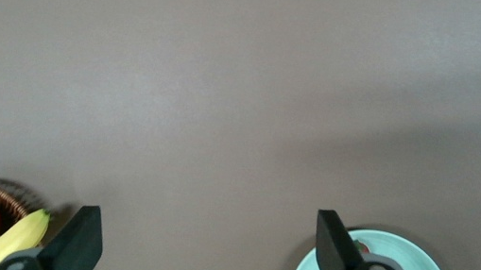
Q1. Vertical misalignment, gripper frame, to the banana located at (8, 242): how much and which way? [inches] Round it. Return JSON. Positive means down.
A1. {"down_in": 6}

Q2. Which way is the banana located at (8, 242) from the gripper, left or right? Return JSON.
A2. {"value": "left"}

Q3. what is distance of the banana located at (8, 242) to the camera
[inches] Round it. Return JSON.
A3. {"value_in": 17}

Q4. How far the fingers are from the plate located at (401, 249)? [inches] Round it. Return JSON.
A4. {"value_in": 15}

